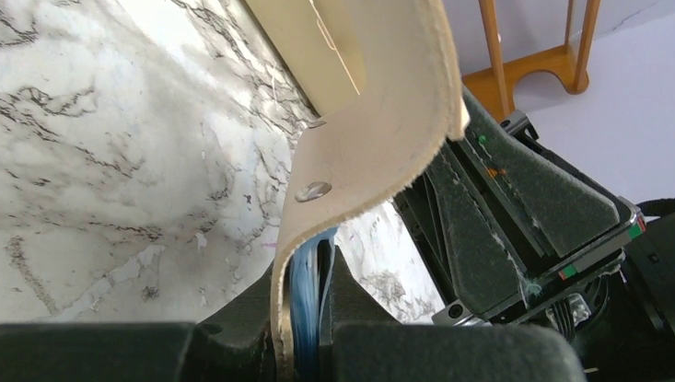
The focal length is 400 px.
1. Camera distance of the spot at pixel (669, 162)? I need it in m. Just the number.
0.678
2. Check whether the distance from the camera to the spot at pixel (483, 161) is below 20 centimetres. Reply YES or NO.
YES
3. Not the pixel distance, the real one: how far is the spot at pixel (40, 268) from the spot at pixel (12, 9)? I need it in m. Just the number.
0.086
